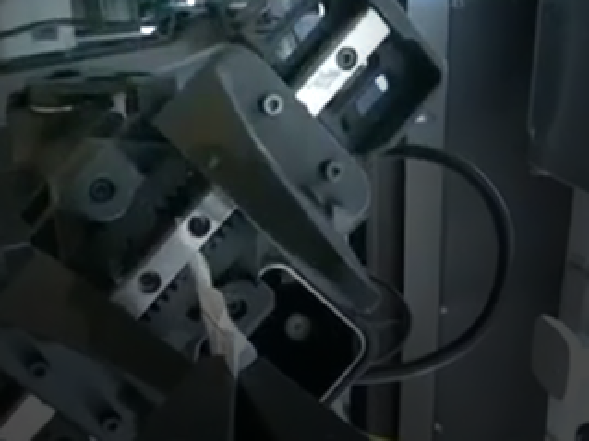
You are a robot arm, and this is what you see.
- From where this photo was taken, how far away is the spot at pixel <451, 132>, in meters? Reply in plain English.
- Roughly 3.31 metres.
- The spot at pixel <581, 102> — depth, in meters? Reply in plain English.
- It's roughly 3.02 metres from the lens.
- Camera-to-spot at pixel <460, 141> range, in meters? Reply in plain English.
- Around 3.33 metres.
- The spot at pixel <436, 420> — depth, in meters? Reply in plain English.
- Roughly 3.64 metres from the viewpoint.
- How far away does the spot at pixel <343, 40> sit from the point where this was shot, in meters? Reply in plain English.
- 0.20 metres, roughly.
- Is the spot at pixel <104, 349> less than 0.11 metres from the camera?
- No
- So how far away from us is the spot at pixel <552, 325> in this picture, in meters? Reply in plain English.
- It's 2.34 metres away.
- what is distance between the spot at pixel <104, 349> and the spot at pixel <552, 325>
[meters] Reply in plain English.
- approx 2.36 metres
